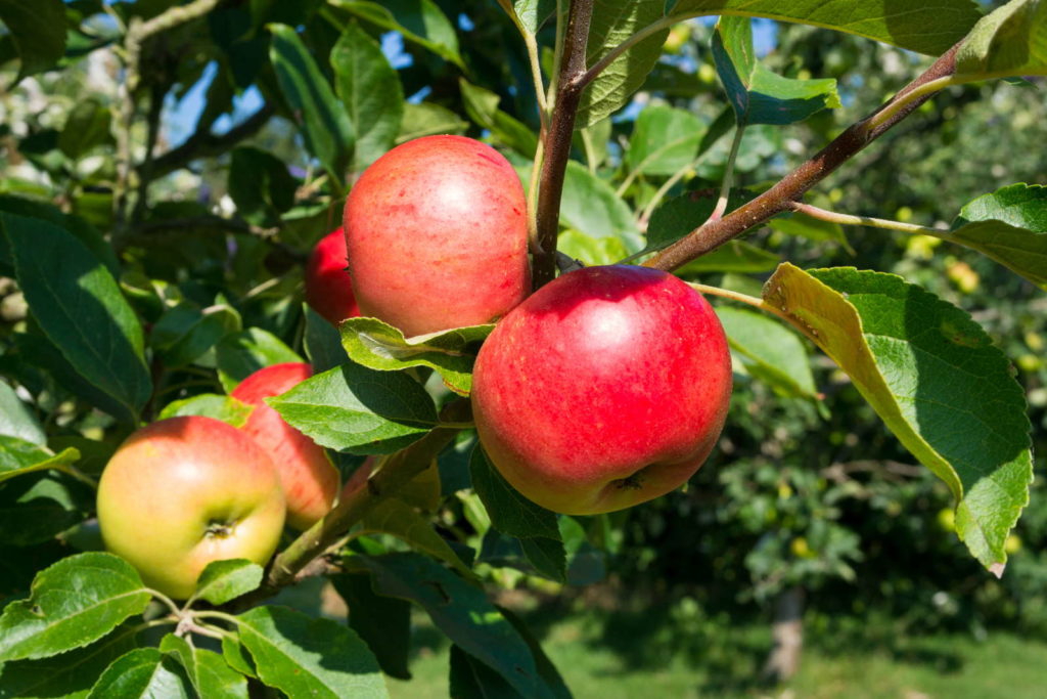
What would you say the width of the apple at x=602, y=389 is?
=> The width across the apple at x=602, y=389 works out to 7.5 cm.
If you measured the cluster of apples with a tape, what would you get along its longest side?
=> Tip to tip, the cluster of apples measures about 18.5 cm.
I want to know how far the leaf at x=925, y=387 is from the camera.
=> The camera's distance to the leaf at x=925, y=387 comes out to 40.4 cm.
